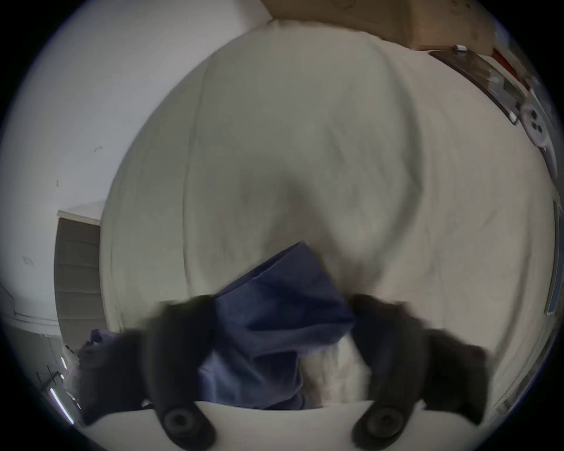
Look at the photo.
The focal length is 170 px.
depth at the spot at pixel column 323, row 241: 105 mm.
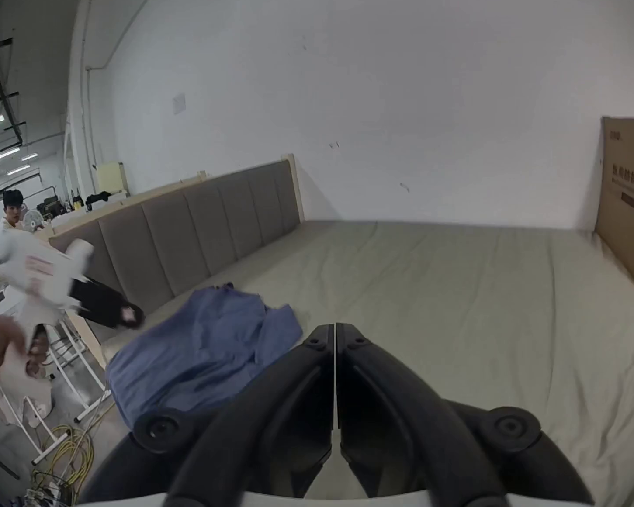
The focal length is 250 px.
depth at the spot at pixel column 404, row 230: 1005 mm.
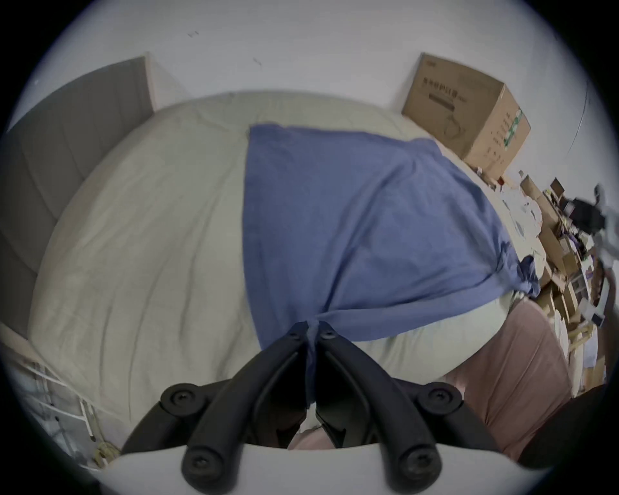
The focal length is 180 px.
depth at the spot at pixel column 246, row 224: 208 mm.
